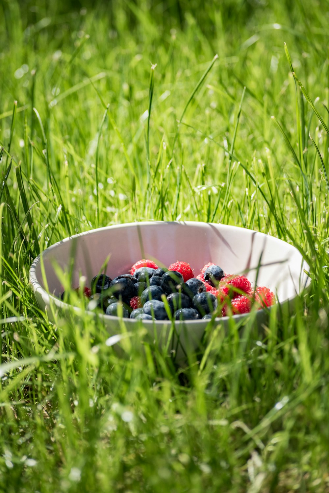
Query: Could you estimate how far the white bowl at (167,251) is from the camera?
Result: 19.7 in
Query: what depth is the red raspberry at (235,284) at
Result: 17.1 in
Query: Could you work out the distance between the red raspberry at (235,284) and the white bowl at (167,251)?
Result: 3.1 in
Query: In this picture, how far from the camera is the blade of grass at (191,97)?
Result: 20.6 in
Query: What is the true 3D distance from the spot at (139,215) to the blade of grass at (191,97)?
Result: 4.0 in
